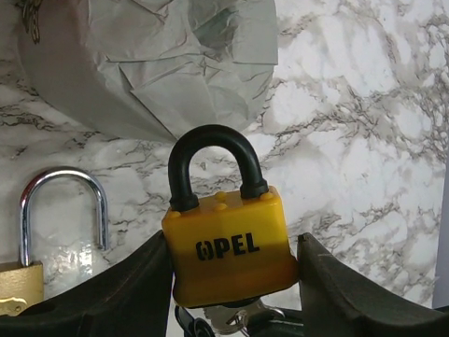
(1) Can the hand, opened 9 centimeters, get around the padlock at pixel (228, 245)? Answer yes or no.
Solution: yes
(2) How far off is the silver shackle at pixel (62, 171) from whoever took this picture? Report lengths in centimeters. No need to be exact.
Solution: 23
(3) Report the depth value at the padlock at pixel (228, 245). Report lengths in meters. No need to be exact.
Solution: 0.13
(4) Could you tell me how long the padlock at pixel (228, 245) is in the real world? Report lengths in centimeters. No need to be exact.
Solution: 6
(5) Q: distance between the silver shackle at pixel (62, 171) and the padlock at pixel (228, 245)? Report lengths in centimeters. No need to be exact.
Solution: 16
